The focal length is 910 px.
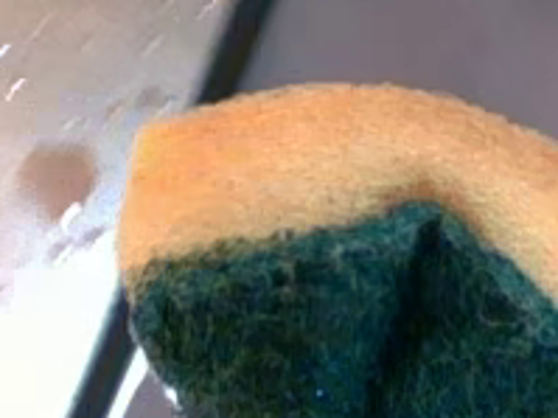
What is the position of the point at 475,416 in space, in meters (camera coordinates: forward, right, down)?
(0.075, 0.016, 0.017)

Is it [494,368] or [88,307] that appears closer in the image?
[494,368]

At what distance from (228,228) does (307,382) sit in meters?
0.015

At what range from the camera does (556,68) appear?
0.297 meters

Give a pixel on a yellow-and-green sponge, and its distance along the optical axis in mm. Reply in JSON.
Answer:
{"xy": [393, 273], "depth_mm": 75}

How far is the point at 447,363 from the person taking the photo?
7.5 cm

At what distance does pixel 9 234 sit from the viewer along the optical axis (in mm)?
340

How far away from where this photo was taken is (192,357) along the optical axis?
7.5 centimetres

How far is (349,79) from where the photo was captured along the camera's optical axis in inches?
12.16

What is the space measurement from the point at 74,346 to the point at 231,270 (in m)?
0.284

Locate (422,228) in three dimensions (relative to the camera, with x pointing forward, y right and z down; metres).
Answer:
(0.076, 0.012, 0.002)

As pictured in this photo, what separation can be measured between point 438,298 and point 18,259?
0.287 meters

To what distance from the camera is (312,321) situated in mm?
74

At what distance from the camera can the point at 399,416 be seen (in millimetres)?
76

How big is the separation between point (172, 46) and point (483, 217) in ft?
0.815

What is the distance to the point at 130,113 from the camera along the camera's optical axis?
0.323 meters
